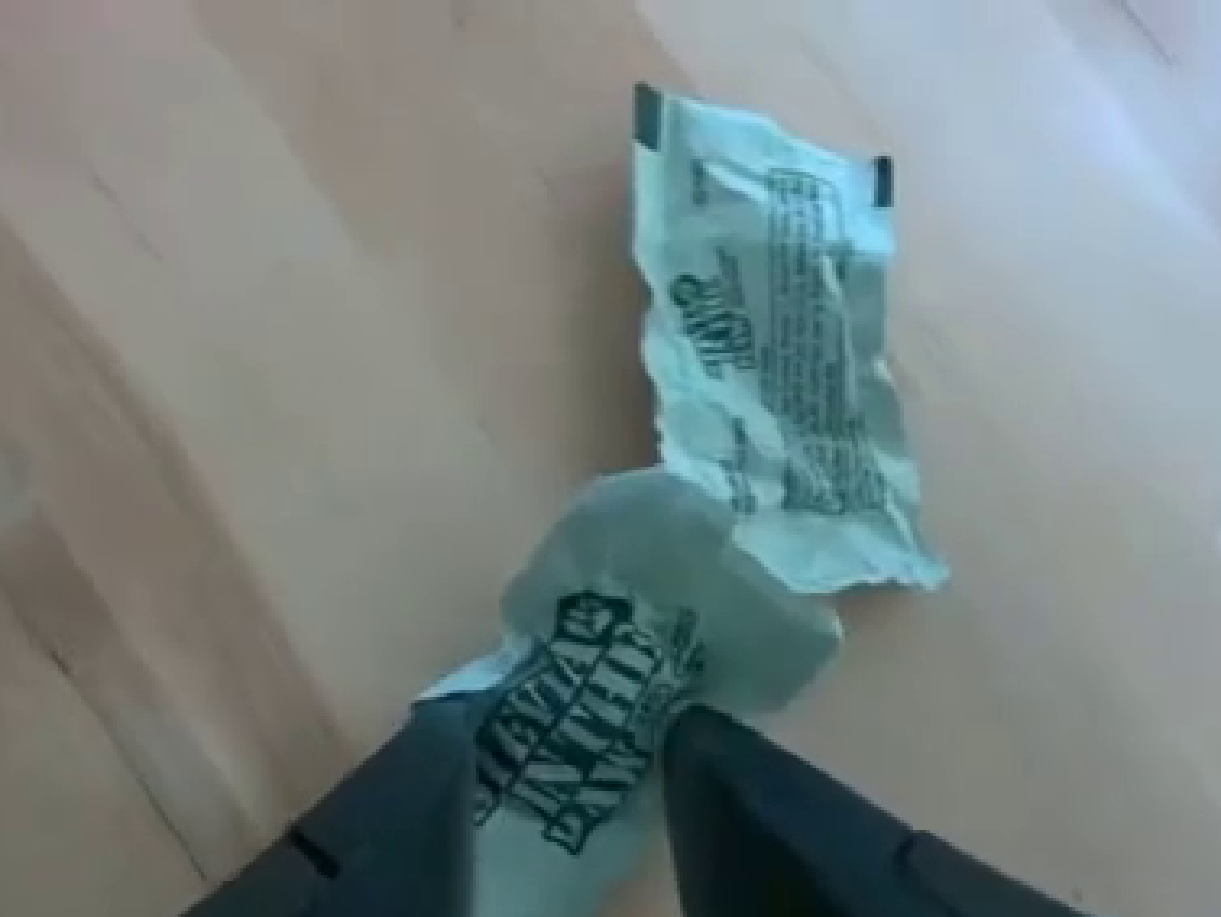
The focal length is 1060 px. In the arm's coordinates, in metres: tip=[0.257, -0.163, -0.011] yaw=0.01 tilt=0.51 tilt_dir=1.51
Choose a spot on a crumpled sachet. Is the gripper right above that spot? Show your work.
Crumpled sachet: at (578, 730)
Where the gripper would land: (593, 755)
Gap right in the image ≈ -0.003 m
Gap up in the image ≈ 0.003 m
Image right, in the arm's axes = (cos(yaw), sin(yaw)) = (cos(0.01), sin(0.01)) = (1.000, 0.010)
Image up, in the arm's axes = (-sin(yaw), cos(yaw)) = (-0.010, 1.000)
Move = gap right × image right + gap up × image up = -0.003 × (1.000, 0.010) + 0.003 × (-0.010, 1.000) = (-0.003, 0.003) m
Target = tip + move = (0.257, -0.163) + (-0.003, 0.003) = (0.254, -0.160) m
Distance to move = √((-0.003)² + 0.003²) = 0.004 m
Lined up (within 0.02 m)? 0.004 < 0.02, so yes
